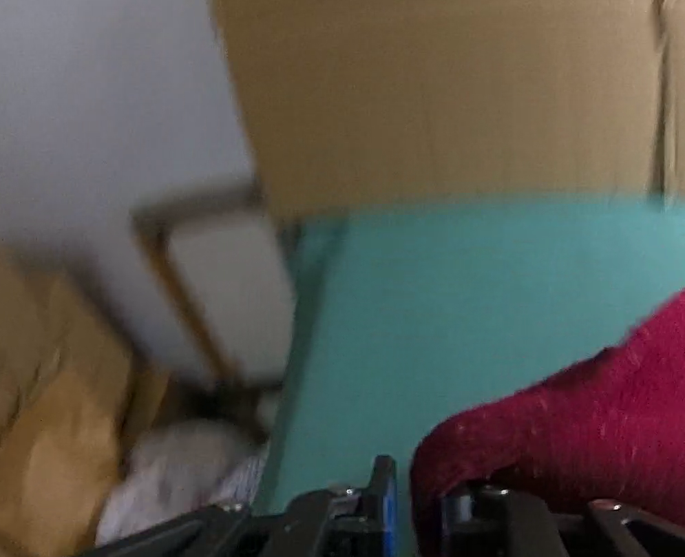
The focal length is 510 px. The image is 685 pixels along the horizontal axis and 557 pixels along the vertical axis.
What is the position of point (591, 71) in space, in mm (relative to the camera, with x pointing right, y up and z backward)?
(247, 222, -459)

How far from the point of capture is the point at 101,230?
802mm

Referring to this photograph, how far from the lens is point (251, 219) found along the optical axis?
2.419 ft

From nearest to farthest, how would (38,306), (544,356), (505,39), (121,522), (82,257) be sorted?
(544,356), (505,39), (121,522), (38,306), (82,257)

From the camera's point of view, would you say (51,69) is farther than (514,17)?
Yes

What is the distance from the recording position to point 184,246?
789 millimetres

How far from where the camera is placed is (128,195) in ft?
2.453

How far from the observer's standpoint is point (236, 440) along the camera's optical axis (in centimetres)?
71.5

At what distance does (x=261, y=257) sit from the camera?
0.779 m

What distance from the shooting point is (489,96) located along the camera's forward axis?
50.3cm

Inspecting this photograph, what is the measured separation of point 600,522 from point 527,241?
449 millimetres

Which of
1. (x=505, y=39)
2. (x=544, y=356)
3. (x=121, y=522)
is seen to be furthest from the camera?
(x=121, y=522)

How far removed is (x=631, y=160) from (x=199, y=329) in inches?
28.77

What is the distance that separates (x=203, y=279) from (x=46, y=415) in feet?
1.094

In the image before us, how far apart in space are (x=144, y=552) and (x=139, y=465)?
2.172 feet

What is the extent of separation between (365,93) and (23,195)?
2.108ft

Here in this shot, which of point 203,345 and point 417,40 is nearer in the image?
point 417,40

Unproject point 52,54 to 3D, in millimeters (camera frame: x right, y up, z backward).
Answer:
(-418, 328, -601)

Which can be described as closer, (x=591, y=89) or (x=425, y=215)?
(x=591, y=89)

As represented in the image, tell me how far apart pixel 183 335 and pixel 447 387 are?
661 mm

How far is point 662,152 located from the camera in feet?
1.578

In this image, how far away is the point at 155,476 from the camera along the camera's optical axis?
2.061 ft

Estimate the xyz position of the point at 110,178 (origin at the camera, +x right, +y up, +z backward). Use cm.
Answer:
(-35.9, 16.1, -73.3)
